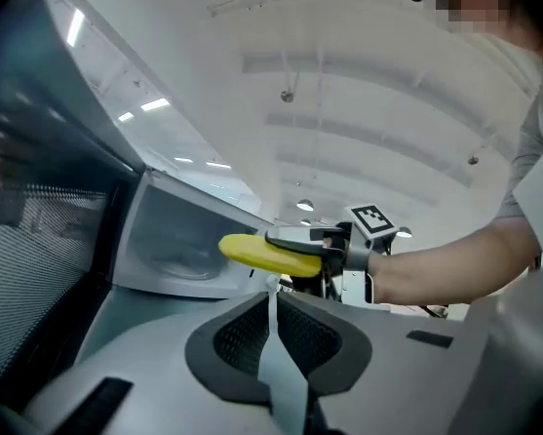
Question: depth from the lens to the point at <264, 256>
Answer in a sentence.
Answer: As far as I can tell, the point at <264, 256> is 0.19 m from the camera.

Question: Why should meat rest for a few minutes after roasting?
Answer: Resting helps the meat hold on to its juices when it is cut.

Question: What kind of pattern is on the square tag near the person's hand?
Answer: Black-and-white blocky marker pattern

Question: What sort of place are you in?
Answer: Indoors, under a high white ceiling

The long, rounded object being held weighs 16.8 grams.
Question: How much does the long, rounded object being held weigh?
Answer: It weighs 16.8 grams.

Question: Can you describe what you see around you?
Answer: A person's arm reaches in from the right, with a gripper device at the hand that holds a long, rounded yellow object. Dark gripper fingers are at the bottom of the view, and a perforated dark panel is on the left. Above is a white ceiling with lights and beams.

